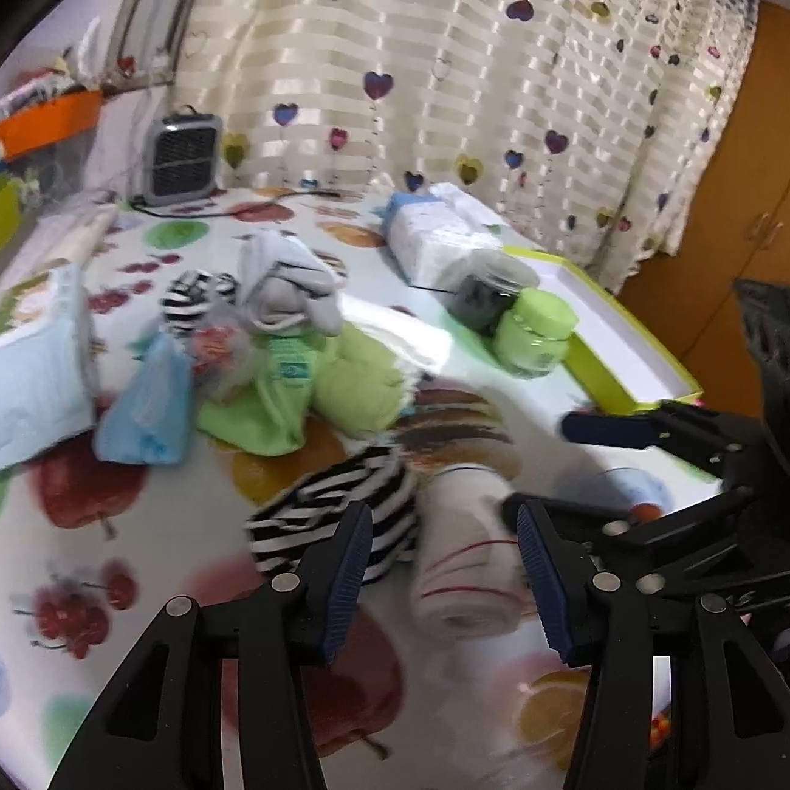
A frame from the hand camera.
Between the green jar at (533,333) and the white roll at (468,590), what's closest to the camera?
the white roll
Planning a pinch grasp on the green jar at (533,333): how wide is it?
59mm
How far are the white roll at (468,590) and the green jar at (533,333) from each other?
211mm
